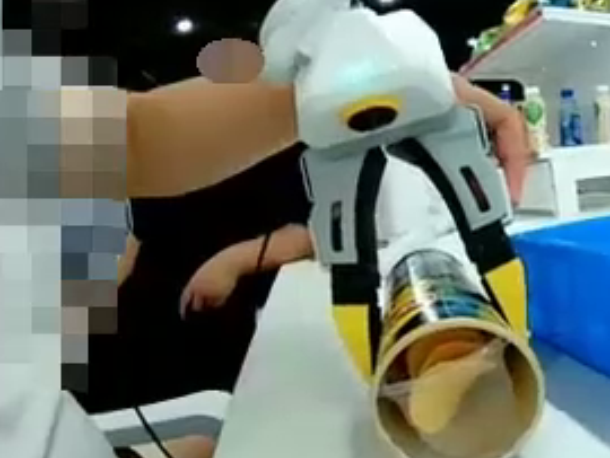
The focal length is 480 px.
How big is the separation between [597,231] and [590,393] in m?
0.150

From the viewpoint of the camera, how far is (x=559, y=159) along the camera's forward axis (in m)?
0.989

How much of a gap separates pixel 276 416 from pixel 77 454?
129mm

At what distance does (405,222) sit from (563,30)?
26.33 inches

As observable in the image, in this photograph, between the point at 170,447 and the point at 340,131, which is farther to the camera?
the point at 170,447

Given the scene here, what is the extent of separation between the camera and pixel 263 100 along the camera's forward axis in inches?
14.01

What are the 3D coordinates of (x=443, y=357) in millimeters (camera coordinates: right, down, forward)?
(55, 53, 184)

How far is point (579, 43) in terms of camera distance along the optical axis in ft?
3.684

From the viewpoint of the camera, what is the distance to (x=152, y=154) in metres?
0.368

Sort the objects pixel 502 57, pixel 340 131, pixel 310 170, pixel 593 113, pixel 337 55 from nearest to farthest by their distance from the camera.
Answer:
1. pixel 337 55
2. pixel 340 131
3. pixel 310 170
4. pixel 593 113
5. pixel 502 57

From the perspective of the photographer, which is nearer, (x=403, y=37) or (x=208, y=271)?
(x=403, y=37)

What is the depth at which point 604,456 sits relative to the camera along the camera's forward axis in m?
0.146

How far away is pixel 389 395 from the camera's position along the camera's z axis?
0.604 ft

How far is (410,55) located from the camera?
19.5 cm

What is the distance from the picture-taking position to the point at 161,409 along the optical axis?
503mm

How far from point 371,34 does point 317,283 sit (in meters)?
0.562

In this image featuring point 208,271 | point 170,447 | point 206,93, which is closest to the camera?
point 206,93

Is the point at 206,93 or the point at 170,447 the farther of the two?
the point at 170,447

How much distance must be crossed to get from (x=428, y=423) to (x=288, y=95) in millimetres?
259

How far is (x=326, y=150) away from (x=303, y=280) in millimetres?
546

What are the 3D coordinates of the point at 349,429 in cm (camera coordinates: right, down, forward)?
(1.9, 10.5, 23.7)

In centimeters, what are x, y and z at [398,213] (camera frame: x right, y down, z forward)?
(23.4, -4.0, 118.2)

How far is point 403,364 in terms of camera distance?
0.618 ft
